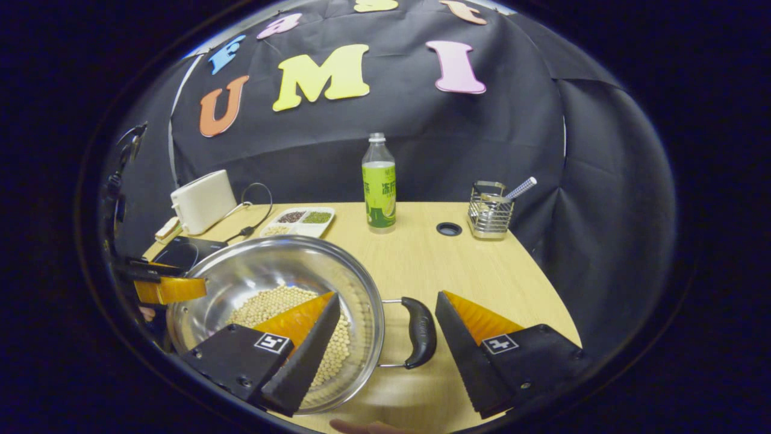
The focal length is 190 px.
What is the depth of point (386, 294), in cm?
25.5
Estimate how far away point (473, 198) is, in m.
0.40
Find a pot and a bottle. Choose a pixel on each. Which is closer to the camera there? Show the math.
Pot: pixel (301, 261), depth ≈ 24.5 cm
Bottle: pixel (378, 163), depth ≈ 33.2 cm
Depths: 24.5 < 33.2
Closer: pot
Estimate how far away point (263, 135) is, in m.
0.56
